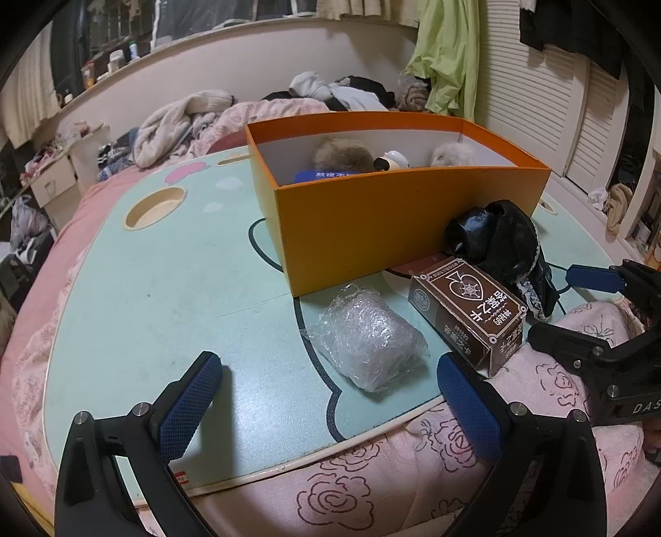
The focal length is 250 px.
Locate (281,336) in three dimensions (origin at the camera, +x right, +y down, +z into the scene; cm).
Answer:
(-2.4, 2.9, 12.5)

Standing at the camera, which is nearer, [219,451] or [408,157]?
[219,451]

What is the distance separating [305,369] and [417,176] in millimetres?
105

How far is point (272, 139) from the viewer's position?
0.598 ft

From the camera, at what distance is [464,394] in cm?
7.8

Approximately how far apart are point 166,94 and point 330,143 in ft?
4.445

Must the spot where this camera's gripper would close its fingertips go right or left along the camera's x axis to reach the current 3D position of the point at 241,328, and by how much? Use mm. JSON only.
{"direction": "left", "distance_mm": 47}

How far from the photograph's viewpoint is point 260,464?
0.082m

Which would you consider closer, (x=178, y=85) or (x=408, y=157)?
(x=408, y=157)

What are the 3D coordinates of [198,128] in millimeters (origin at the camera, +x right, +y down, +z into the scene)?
(-583, -670, 870)

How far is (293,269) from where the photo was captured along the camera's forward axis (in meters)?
0.126

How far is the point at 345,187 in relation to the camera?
0.102 meters

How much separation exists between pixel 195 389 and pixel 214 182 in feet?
0.743

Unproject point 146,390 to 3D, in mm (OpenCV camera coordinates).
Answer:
(-97, 58, 99)

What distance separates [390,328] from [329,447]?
57mm

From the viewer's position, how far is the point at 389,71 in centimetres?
103.4

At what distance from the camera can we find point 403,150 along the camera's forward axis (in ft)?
0.738

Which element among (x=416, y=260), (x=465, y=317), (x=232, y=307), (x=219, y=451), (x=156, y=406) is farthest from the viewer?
(x=416, y=260)

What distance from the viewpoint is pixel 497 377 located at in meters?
0.093

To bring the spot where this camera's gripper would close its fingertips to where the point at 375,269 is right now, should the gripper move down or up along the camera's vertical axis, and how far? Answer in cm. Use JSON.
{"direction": "up", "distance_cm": 4.1}

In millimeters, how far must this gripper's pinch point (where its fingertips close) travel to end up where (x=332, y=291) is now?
31

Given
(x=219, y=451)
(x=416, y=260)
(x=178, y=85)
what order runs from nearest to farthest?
(x=219, y=451) → (x=416, y=260) → (x=178, y=85)

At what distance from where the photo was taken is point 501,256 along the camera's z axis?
4.75 inches

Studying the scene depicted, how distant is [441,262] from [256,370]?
0.112 m

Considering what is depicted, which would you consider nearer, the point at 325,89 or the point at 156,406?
the point at 156,406

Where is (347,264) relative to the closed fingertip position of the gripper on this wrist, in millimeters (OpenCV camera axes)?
(10, -43, 7)

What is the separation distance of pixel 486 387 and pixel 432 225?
96 millimetres
